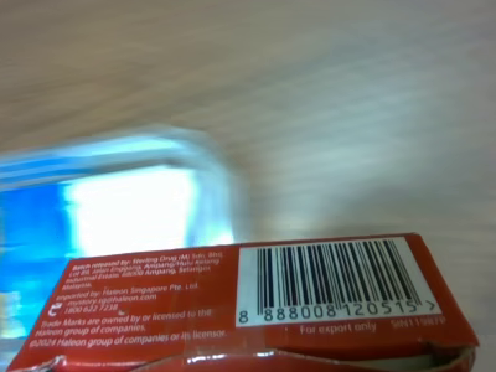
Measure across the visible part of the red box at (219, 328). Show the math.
Real size ≈ 7.4 cm
Endpoints: (34, 328), (470, 328)
Apparent size = 470 - 34 = 436 px
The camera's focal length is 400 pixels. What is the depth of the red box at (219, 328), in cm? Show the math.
Depth = focal length * real size / apparent size = 400 * 7.4 / 436 = 6.8 cm
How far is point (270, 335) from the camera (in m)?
0.063
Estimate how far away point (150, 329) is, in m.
0.068
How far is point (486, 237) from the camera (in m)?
0.254
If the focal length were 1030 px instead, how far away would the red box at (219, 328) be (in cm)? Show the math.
Depth = focal length * real size / apparent size = 1030 * 7.4 / 436 = 17.5 cm
